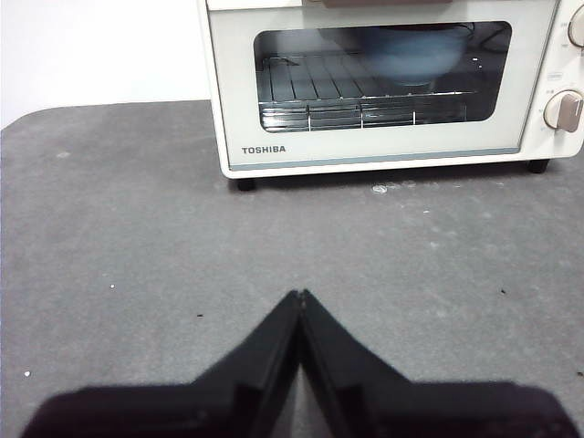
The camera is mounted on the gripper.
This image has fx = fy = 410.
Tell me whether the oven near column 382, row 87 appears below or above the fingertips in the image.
In the image, the oven near column 382, row 87 is above the fingertips.
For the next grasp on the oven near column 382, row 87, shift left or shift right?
Right for the oven near column 382, row 87.
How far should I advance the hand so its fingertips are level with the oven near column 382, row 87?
Close to 288 mm.
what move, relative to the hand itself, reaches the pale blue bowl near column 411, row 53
It needs 96 mm to the right, 80 mm up and 282 mm forward.
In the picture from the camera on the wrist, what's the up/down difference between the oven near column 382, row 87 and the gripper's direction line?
Moving 52 mm up aligns it.
